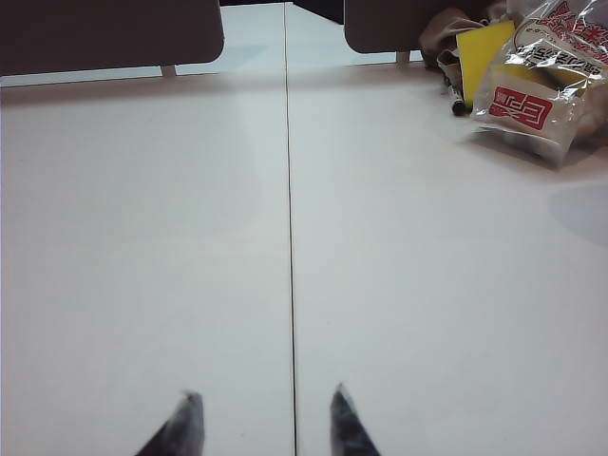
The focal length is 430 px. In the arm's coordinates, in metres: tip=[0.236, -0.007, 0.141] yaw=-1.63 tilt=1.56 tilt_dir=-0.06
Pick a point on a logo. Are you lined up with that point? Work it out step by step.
Logo: pixel (524, 108)
Where the gripper would land if it went straight down: below the image
Offset right in the image ≈ 0.209 m
Offset up in the image ≈ 0.361 m
Image right, in the arm's axes = (cos(yaw), sin(yaw)) = (cos(-1.63), sin(-1.63)) = (-0.059, -0.998)
Image up, in the arm's axes = (-sin(yaw), cos(yaw)) = (0.998, -0.059)
Move = offset right · image right + offset up · image up = 0.209 · (-0.059, -0.998) + 0.361 · (0.998, -0.059) = (0.348, -0.230) m
Target = tip + move = (0.236, -0.007) + (0.348, -0.230) = (0.584, -0.237) m
Distance to move = √(0.348² + (-0.230)²) = 0.417 m
Lined up (within 0.02 m)? 0.417 ≥ 0.02, so no
